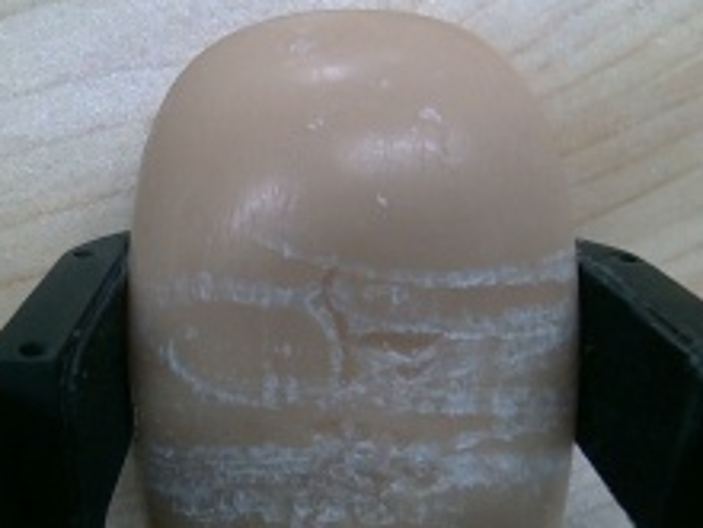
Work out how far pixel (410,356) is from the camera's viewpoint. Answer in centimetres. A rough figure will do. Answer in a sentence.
The camera is separated from pixel (410,356) by 7 centimetres.
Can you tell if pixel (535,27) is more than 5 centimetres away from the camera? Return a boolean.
true
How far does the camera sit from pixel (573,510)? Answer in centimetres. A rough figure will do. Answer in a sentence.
The camera is separated from pixel (573,510) by 11 centimetres.
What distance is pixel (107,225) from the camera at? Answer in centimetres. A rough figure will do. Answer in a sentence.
The camera is separated from pixel (107,225) by 10 centimetres.
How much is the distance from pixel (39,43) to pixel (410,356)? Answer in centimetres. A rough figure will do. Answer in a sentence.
Pixel (410,356) lies at a distance from pixel (39,43) of about 7 centimetres.
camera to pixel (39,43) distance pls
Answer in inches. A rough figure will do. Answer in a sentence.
From where the picture was taken, pixel (39,43) is about 4 inches away.
